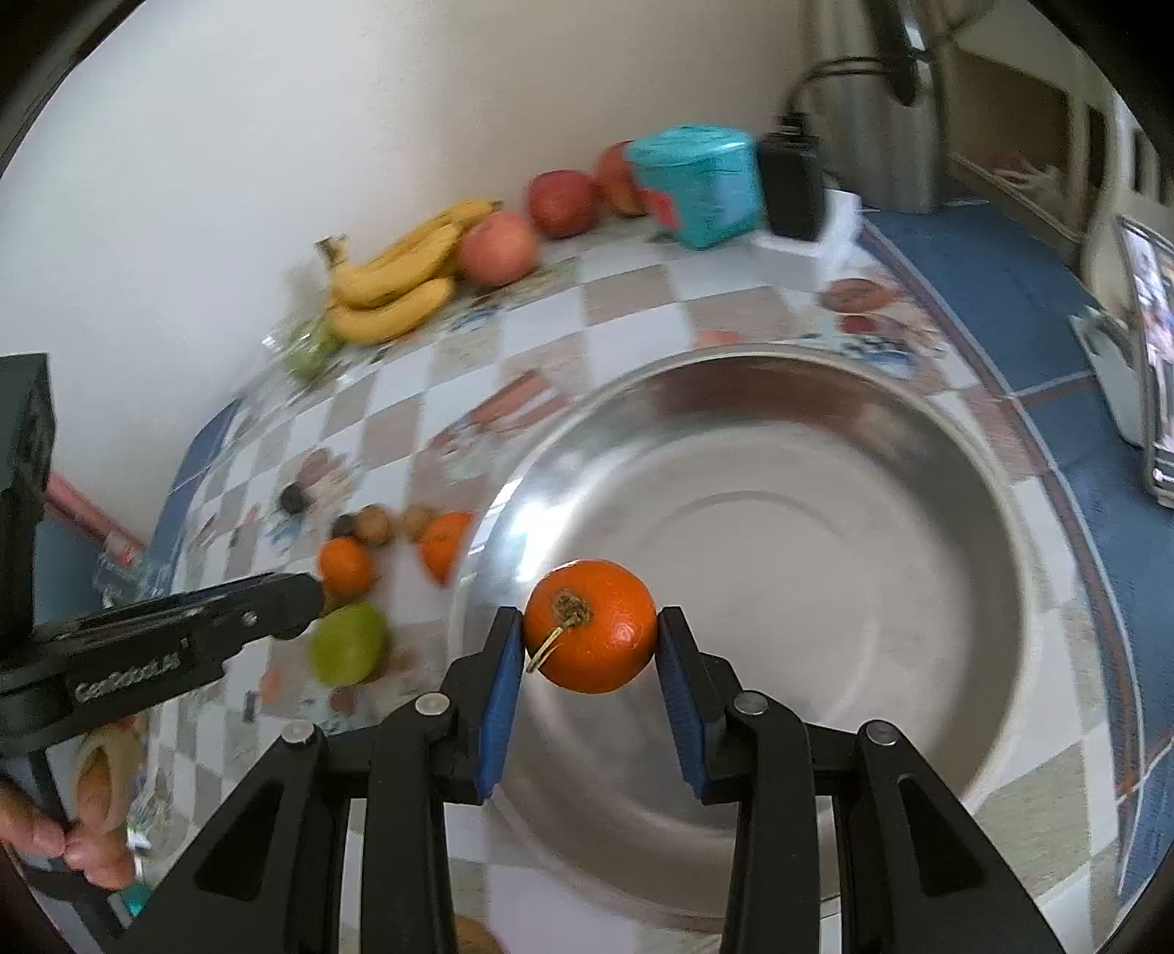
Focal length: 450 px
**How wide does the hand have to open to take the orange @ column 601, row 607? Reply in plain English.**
The estimated width of the orange @ column 601, row 607 is 3.4 cm.

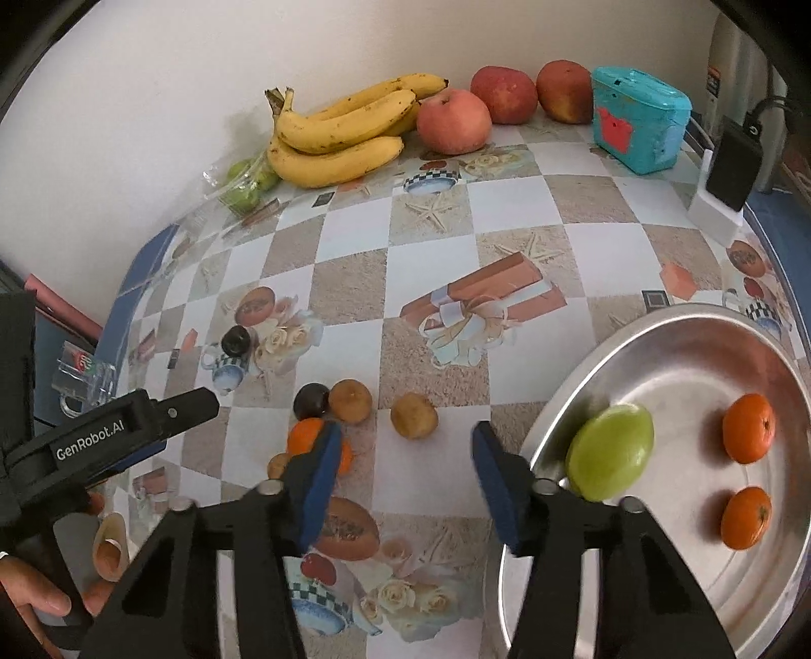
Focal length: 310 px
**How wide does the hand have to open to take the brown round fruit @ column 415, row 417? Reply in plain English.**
The estimated width of the brown round fruit @ column 415, row 417 is 2.3 cm.

